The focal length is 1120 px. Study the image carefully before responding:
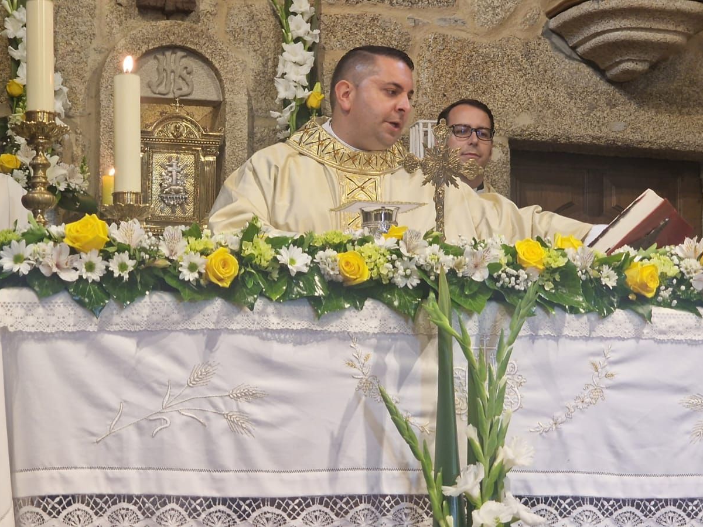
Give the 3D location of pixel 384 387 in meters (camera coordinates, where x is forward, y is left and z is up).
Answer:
(2.44, -0.07, -0.27)

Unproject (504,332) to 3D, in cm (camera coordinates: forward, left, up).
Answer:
(248, -34, -15)

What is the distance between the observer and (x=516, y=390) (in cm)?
251

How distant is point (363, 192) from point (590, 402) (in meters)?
1.56

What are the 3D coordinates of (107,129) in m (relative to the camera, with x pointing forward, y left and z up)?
(4.86, 1.06, 0.58)

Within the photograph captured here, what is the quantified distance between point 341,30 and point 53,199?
2.78 metres

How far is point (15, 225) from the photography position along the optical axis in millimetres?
2483

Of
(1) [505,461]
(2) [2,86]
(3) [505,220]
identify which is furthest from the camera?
(2) [2,86]

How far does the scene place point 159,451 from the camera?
2.31 metres

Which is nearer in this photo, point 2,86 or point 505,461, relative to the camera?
point 505,461

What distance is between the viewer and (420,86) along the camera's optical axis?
546cm

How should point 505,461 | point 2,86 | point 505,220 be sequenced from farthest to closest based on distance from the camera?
1. point 2,86
2. point 505,220
3. point 505,461

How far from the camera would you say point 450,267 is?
248cm

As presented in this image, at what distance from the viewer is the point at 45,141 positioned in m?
2.80

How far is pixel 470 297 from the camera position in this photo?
2.50 meters

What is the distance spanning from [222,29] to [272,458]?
10.6 feet

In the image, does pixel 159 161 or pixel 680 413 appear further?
pixel 159 161

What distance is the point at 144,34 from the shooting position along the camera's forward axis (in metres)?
4.95

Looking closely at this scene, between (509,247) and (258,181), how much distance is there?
1.42 meters

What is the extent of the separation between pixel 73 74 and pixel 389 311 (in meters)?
2.94

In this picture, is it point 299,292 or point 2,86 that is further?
point 2,86

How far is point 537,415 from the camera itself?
8.23 feet

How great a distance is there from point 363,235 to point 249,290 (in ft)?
1.10
